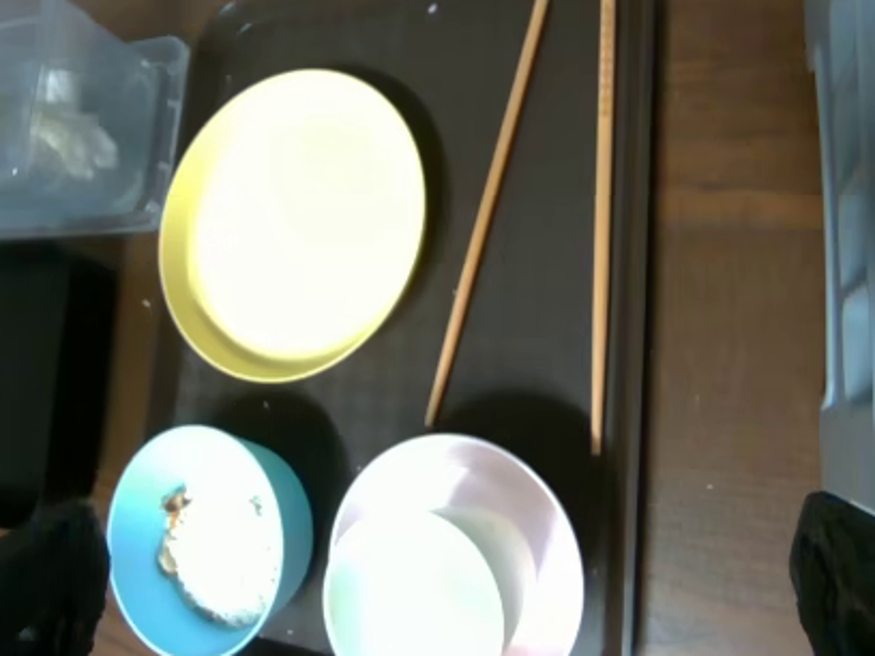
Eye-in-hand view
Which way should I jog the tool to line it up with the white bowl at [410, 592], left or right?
left
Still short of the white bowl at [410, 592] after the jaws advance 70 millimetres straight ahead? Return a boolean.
true
